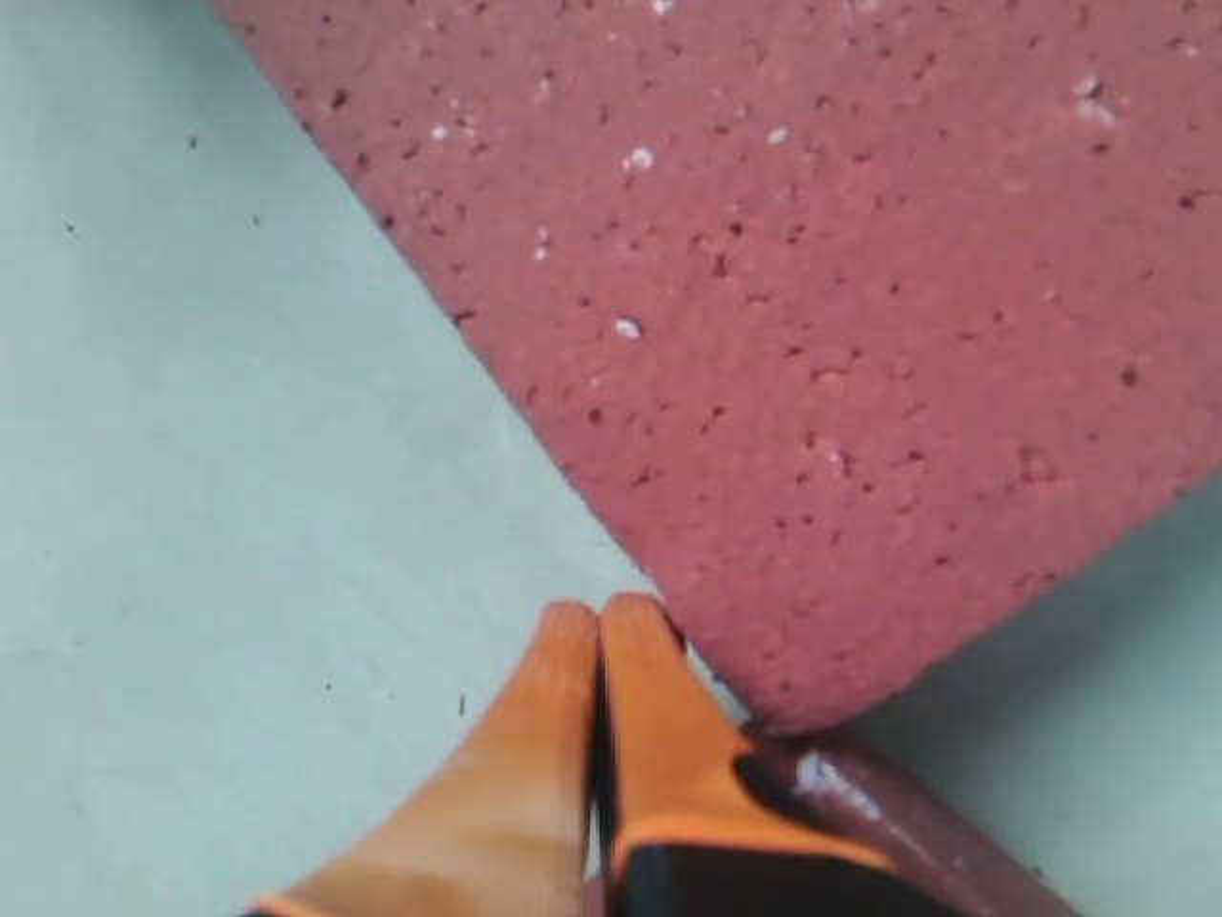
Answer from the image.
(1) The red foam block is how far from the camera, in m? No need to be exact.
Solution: 0.11 meters
